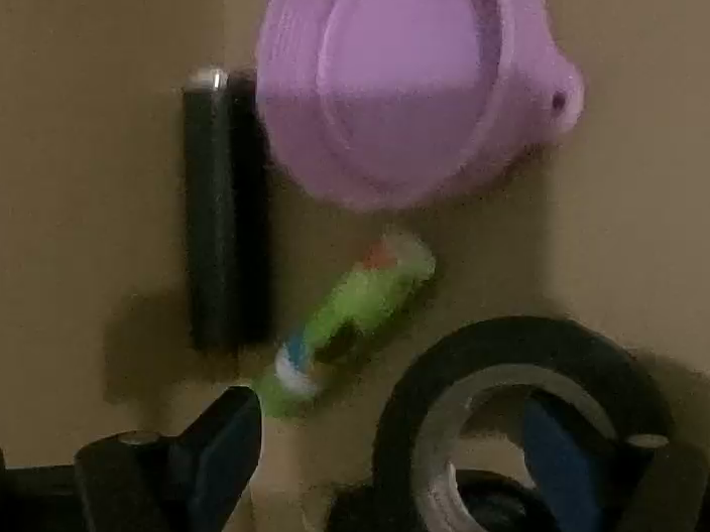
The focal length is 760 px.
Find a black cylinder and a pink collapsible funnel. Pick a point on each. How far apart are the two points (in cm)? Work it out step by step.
Black cylinder: pixel (224, 217), depth ≈ 20.6 cm
Pink collapsible funnel: pixel (410, 76), depth ≈ 19.1 cm
Offset across the image ≈ 6.2 cm
Depth offset = 20.6 - 19.1 = 1.5 cm
Straight-line distance = √(offset across the image² + depth offset²) = √(6.2² + 1.5²) = 6.4 cm
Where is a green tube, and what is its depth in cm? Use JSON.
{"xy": [350, 322], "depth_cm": 18.6}
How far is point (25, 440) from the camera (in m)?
0.163
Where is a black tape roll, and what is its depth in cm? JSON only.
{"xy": [421, 418], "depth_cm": 16.2}
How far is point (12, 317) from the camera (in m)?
0.165
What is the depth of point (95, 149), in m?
0.186
